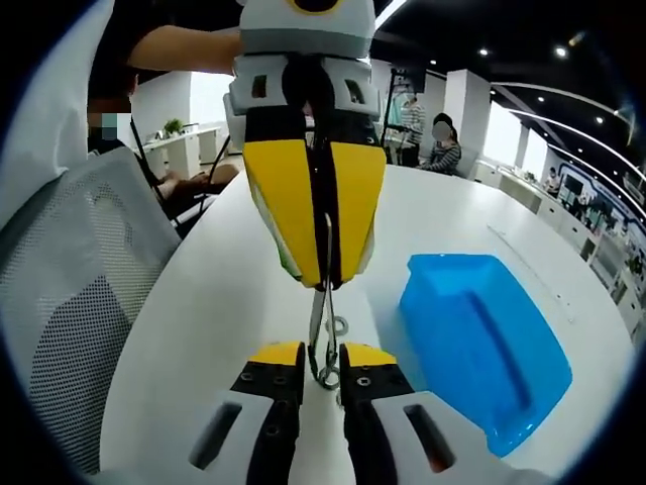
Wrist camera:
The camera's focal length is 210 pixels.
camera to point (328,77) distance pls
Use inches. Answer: Close to 3.3 inches.
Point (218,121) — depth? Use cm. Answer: Its depth is about 352.0 centimeters.
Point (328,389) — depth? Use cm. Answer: The camera is 11.9 centimeters from point (328,389).
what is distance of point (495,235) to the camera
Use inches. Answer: I'd say 13.2 inches.
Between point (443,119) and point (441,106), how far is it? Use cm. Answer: About 297.4 centimeters.
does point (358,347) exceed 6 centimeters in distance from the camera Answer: Yep
